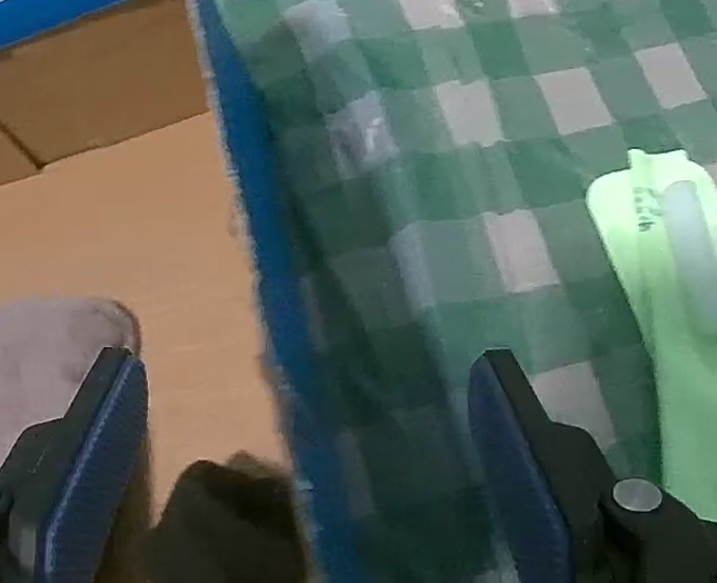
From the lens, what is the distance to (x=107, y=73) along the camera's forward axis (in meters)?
0.285

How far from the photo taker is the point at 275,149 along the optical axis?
31.0 cm

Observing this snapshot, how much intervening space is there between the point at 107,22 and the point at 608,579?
27.1 centimetres

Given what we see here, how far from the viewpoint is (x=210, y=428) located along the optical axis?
0.273m

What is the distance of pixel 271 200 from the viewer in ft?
0.836

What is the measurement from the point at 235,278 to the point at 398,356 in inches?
3.22

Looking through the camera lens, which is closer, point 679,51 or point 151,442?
point 151,442

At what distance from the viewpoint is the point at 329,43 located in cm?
31.4

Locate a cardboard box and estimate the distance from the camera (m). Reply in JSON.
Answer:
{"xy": [241, 191], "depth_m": 0.181}

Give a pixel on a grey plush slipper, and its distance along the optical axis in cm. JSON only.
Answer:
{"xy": [8, 392], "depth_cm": 25.5}

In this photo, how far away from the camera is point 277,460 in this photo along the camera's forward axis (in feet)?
0.869

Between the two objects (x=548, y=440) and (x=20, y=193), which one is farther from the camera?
(x=20, y=193)

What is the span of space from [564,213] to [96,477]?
0.242 meters

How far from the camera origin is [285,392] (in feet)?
0.518

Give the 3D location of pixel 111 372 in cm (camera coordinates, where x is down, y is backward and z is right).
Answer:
(1.4, -10.5, -3.9)

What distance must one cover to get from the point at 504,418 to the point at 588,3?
294mm

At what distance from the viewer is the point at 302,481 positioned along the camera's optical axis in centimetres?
15.1

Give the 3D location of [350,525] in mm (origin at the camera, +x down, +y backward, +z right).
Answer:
(89, -248, -2)

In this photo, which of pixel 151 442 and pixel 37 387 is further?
pixel 151 442
